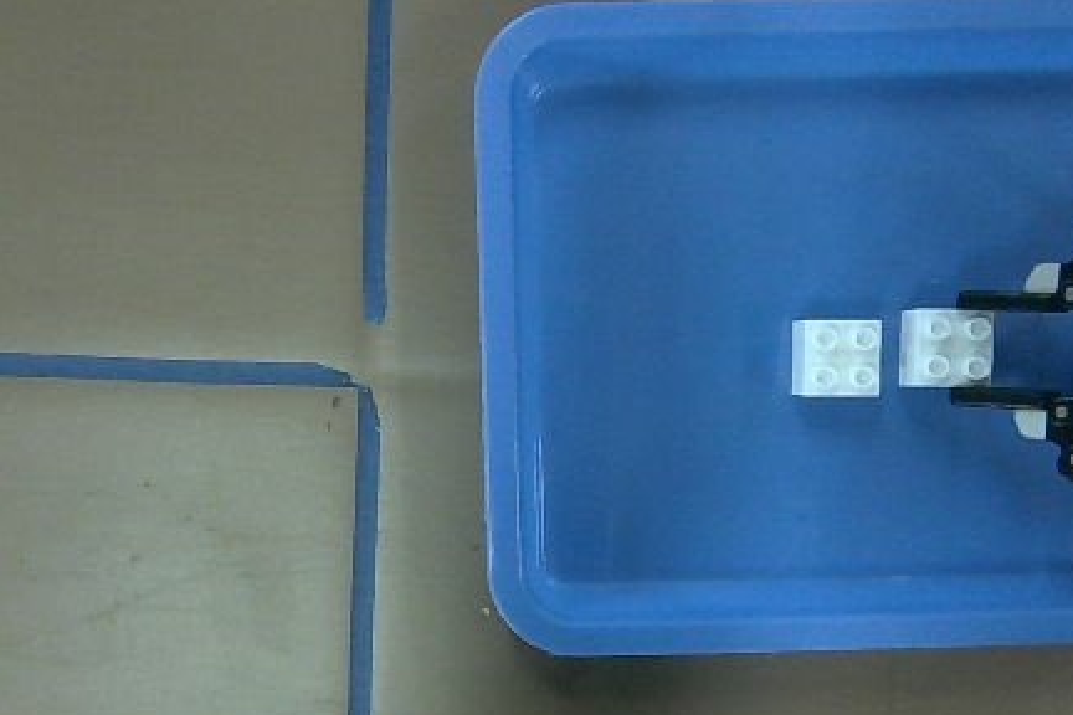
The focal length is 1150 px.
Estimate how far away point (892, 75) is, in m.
0.489
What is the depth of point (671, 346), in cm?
49.8
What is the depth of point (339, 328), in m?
0.498
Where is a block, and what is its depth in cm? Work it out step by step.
Position in the image: (835, 356)
Opposite edges: (793, 358), (878, 358)
Span in pixels = 878 - 793 = 85 px
Physical span ≈ 3.5 cm
Distance = focal length × physical span / span in pixels = 1150 × 3.5 / 85 = 47.4 cm
